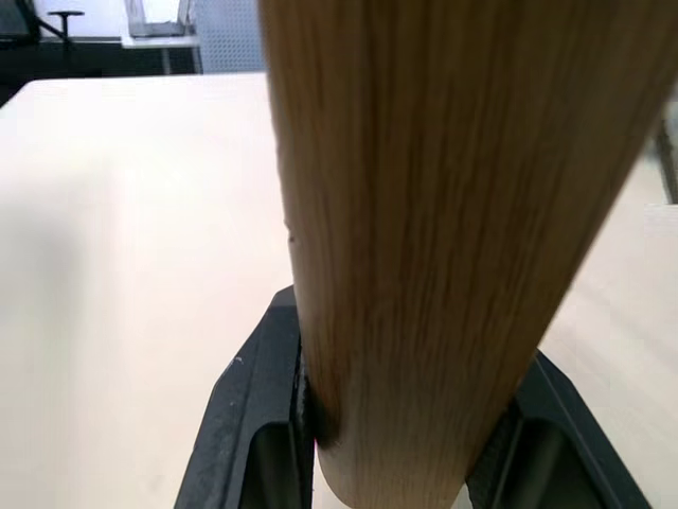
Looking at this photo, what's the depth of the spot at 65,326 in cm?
18.9
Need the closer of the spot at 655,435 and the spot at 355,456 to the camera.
spot at 355,456
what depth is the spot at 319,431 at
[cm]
6.9
